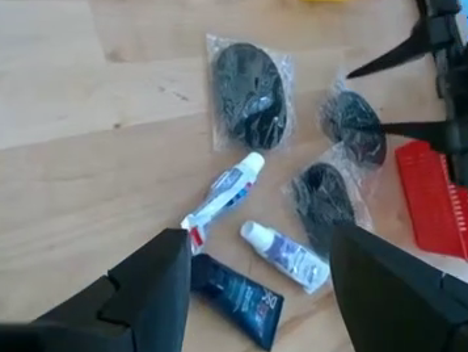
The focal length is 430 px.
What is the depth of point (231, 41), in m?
0.38
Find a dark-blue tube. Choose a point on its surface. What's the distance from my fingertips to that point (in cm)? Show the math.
Where the fingertips would meet: at (258, 235), depth: about 11.0 cm
Dark-blue tube: at (243, 300), depth: about 30.8 cm
Ahead = object depth - fingertip depth = 30.8 - 11.0 = 19.8 cm
Right of the fingertips: about 0.8 cm
Down from the fingertips: about 8.2 cm
Total distance = sqrt(ahead^2 + right^2 + down^2) = sqrt(19.8^2 + 0.8^2 + 8.2^2) = 21.4 cm
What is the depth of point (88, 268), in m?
0.27
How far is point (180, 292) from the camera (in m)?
0.09
